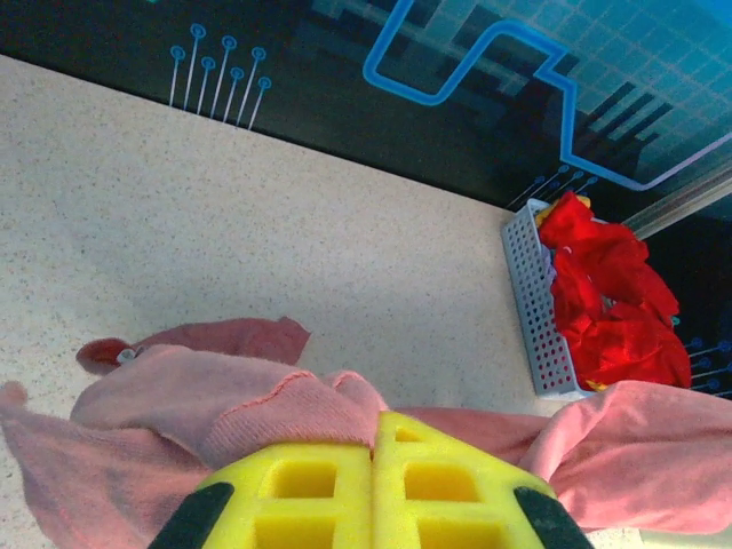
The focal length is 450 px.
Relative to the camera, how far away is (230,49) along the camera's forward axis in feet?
1.80

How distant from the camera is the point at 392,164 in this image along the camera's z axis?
741 mm

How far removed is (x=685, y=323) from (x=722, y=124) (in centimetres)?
34.6

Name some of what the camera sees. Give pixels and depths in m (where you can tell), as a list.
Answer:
- white mesh basket (532, 297)
- salmon-pink t-shirt (230, 395)
- red t-shirts (606, 297): 0.746 m

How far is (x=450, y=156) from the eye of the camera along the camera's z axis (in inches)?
28.84

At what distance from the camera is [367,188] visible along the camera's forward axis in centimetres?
71.5

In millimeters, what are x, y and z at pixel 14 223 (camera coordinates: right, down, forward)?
(-368, -53, 460)

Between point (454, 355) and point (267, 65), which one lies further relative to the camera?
point (454, 355)

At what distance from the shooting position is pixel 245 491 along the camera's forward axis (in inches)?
2.42

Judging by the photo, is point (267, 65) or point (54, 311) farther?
point (267, 65)

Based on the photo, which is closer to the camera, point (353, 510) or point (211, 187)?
point (353, 510)

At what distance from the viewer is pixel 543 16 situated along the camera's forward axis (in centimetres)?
53.5

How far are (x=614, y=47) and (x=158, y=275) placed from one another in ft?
2.09

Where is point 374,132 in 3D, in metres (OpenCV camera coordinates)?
(0.013, -0.217, 0.680)

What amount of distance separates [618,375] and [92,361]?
2.255 feet

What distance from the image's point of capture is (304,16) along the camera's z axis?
520mm

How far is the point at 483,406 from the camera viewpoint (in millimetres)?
628

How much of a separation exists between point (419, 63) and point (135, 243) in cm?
41.9
